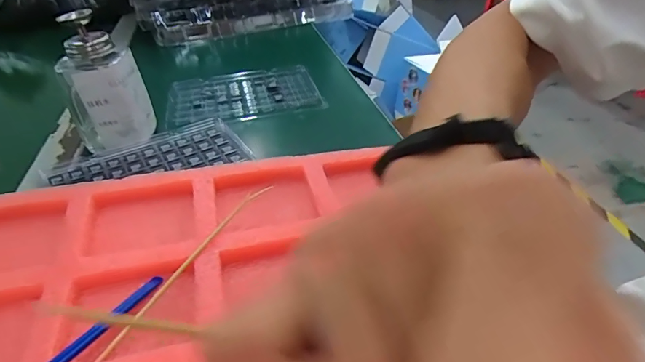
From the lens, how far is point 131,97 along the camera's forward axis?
1.230 ft

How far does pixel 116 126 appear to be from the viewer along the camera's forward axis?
1.227ft

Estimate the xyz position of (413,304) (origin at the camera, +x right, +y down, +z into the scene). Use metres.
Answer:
(0.017, 0.023, 0.078)

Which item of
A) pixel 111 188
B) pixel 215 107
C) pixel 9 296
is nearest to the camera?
pixel 9 296

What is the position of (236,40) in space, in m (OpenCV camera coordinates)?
(-0.139, -0.229, 0.675)

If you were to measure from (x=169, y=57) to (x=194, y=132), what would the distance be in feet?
1.056

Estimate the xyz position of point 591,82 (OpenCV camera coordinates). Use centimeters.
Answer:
(18.8, -6.9, 29.6)

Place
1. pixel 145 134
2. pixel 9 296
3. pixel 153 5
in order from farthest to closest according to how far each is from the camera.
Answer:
pixel 153 5 → pixel 145 134 → pixel 9 296

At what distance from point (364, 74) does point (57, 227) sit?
2.692 feet

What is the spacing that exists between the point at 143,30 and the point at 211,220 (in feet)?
1.715

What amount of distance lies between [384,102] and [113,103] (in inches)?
29.34

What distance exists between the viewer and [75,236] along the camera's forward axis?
0.826 ft

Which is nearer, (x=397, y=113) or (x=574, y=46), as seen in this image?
(x=574, y=46)

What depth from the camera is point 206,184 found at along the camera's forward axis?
0.924ft

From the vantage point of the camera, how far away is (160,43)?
67.6cm

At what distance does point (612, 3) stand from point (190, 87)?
0.417m

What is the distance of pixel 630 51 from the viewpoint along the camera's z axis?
0.864 ft

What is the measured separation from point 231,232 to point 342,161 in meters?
0.105

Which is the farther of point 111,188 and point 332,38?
point 332,38

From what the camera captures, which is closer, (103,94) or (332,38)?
(103,94)

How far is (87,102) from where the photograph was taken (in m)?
0.359

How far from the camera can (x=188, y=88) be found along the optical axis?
1.651 ft

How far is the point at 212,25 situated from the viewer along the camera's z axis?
0.667 meters
